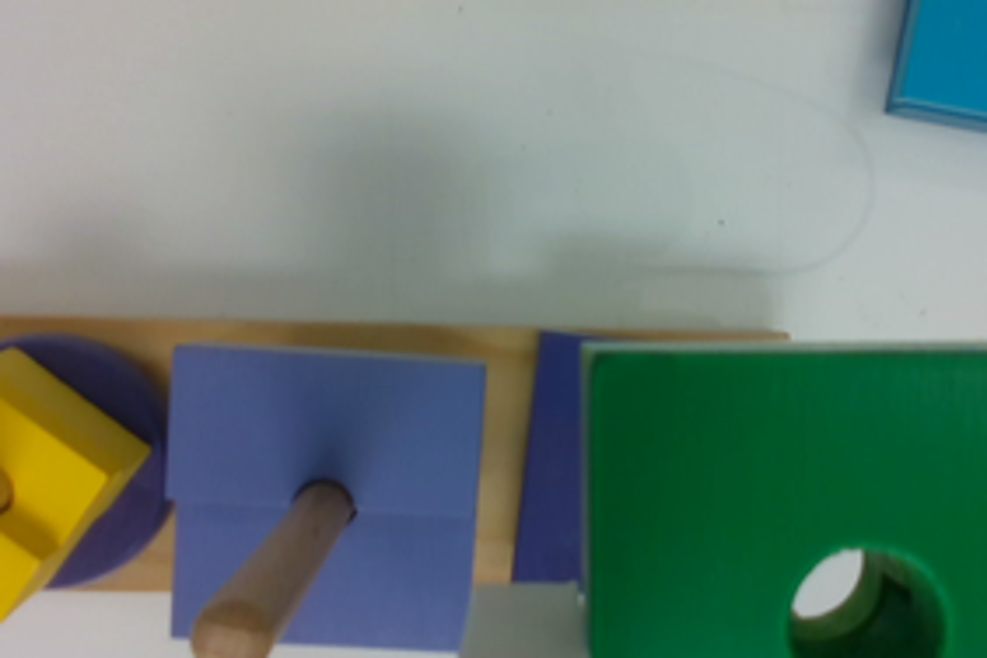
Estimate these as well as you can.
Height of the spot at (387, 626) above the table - 8.5cm
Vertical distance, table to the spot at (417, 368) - 8.8cm
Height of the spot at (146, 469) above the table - 4.1cm
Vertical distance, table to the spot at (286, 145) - 0.0cm
